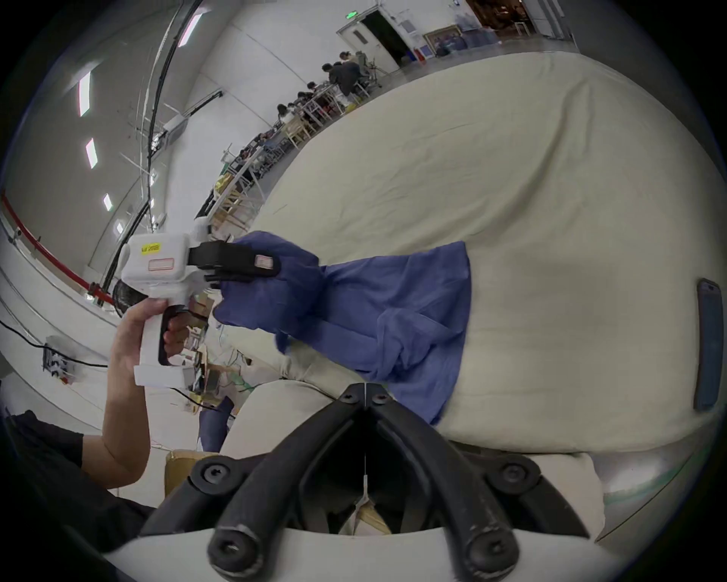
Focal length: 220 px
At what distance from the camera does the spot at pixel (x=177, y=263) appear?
20.1 centimetres
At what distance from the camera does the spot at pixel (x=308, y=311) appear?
34.3 centimetres
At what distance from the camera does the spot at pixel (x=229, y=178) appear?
108.5 centimetres
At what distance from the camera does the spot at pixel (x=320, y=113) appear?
401.2 centimetres
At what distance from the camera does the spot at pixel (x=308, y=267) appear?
31.5 centimetres
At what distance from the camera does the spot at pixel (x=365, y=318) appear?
29.4 centimetres
